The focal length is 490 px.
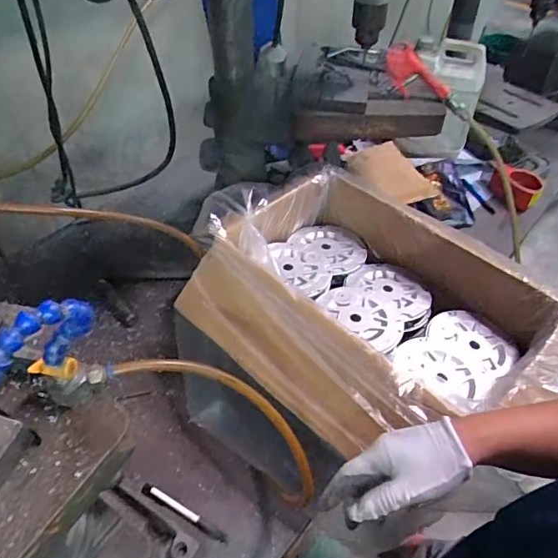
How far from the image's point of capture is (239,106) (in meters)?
0.940

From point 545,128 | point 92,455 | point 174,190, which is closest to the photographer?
point 92,455

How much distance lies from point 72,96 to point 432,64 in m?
0.834

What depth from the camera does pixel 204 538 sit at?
639mm

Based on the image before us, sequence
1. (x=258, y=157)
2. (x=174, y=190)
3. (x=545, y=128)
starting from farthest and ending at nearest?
1. (x=545, y=128)
2. (x=174, y=190)
3. (x=258, y=157)

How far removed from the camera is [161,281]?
96.8 centimetres

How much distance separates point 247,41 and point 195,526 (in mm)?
780

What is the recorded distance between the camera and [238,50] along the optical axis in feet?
2.838

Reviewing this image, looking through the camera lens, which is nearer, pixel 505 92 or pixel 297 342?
pixel 297 342

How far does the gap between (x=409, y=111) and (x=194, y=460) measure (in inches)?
25.24

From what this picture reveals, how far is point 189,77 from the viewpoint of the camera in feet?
4.219

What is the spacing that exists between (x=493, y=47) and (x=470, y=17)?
0.612 metres

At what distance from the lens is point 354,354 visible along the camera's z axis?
1.951 ft

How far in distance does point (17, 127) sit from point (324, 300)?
792 millimetres

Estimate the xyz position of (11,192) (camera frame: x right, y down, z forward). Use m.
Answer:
(-0.620, -0.201, 1.170)

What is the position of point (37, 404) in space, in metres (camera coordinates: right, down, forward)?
(-0.209, 0.108, 0.431)

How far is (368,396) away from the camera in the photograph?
0.576m

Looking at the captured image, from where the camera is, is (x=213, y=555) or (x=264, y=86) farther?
(x=264, y=86)

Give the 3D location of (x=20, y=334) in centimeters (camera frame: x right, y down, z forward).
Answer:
(-15.6, 3.4, 30.3)

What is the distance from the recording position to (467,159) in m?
1.203

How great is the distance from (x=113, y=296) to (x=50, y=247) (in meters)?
0.214

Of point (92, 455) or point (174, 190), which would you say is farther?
point (174, 190)

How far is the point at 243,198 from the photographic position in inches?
30.22
